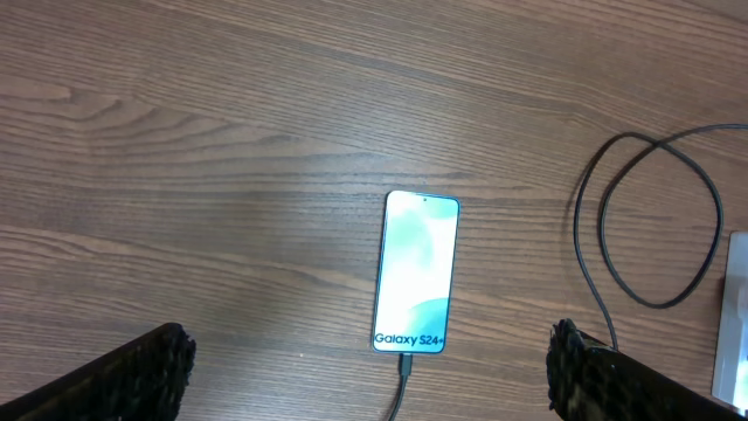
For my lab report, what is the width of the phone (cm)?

Somewhere near 7.5 cm.

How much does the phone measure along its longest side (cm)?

15.6 cm or so.

